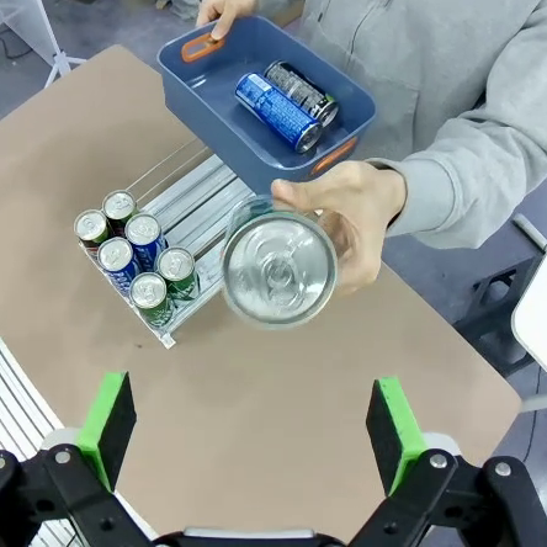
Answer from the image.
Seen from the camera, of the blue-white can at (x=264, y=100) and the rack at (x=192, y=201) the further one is the rack.
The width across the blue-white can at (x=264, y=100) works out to 4.8 cm.
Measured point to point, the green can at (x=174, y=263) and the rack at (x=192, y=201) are 22.3 cm apart.
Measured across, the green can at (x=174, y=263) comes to 4.4 cm.
